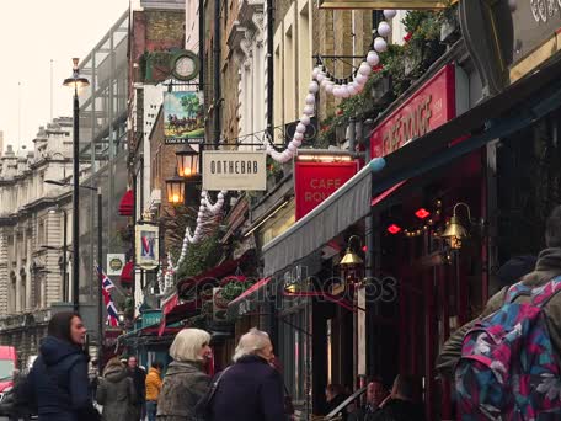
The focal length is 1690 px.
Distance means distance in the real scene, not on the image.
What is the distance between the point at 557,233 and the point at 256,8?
2698 centimetres

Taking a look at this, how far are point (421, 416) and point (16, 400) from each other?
5.21 meters

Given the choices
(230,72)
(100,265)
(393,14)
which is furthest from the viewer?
(100,265)

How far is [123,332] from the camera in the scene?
2476 inches

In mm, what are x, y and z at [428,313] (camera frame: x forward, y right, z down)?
(17943, 1576, 1092)

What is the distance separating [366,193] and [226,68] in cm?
2983

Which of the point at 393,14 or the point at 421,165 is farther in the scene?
the point at 393,14

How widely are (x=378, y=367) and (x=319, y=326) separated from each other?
542cm

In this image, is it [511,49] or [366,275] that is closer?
[511,49]

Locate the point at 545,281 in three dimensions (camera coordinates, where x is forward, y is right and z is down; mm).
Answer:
(6394, 1004, 268)

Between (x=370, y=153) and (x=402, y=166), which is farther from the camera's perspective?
(x=370, y=153)

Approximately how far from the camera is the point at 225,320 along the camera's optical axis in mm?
27669

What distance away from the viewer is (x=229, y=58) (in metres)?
39.6

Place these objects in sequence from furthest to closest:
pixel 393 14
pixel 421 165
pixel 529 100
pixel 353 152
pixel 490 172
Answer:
pixel 353 152
pixel 393 14
pixel 490 172
pixel 421 165
pixel 529 100

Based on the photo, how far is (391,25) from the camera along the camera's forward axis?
1985 cm

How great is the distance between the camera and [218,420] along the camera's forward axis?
34.1 ft

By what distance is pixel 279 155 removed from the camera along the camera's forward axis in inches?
992

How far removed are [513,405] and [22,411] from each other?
620 cm

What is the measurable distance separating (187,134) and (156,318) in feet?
17.6

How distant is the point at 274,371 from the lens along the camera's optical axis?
10477 mm

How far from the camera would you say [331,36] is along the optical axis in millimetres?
23612

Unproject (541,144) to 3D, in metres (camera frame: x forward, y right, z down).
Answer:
(12.69, 1.97, -0.49)

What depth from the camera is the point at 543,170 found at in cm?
1252
